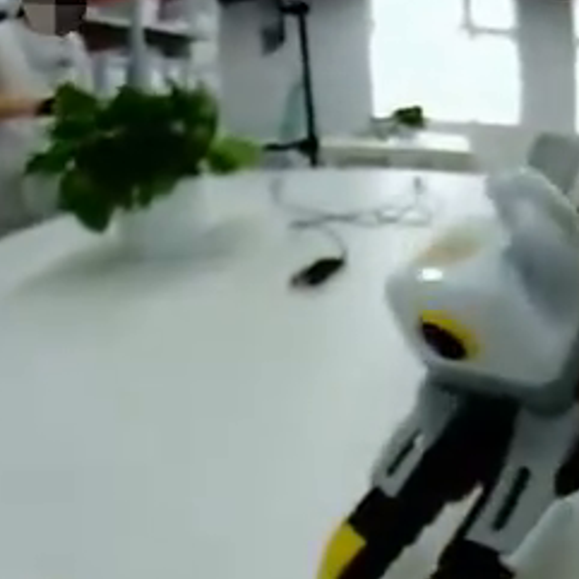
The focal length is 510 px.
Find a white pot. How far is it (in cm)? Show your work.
Pixel: (169, 227)
Opposite edges: (125, 247), (204, 207)
Apparent span = sqrt((204 - 125)**2 + (247 - 207)**2) = 89 px
True span ~ 14.5 cm
Depth = focal length * true span / apparent span = 510 * 14.5 / 89 = 83.1 cm
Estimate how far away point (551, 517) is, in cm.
25.9
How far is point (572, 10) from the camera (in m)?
3.40
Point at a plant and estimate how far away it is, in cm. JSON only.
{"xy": [121, 150], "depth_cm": 68.4}
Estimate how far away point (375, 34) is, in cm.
429.4
